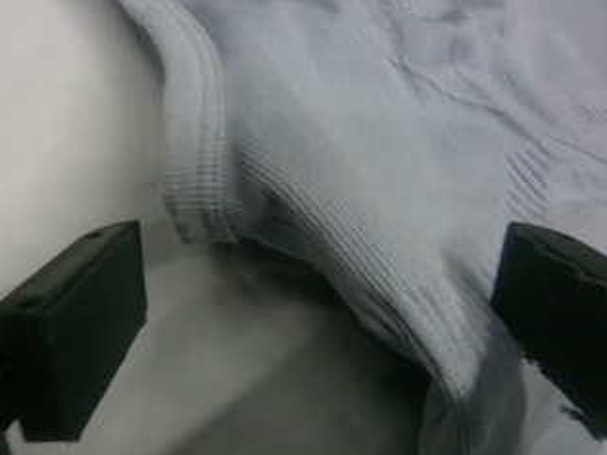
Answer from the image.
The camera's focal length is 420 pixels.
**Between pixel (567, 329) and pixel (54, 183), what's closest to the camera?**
Closer: pixel (567, 329)

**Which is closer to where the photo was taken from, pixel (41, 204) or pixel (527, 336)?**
Pixel (527, 336) sits closer.

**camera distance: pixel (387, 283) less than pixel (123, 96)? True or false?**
true

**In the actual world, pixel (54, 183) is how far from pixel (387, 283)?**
About 0.100 m.

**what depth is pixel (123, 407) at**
It's 0.100 m away.

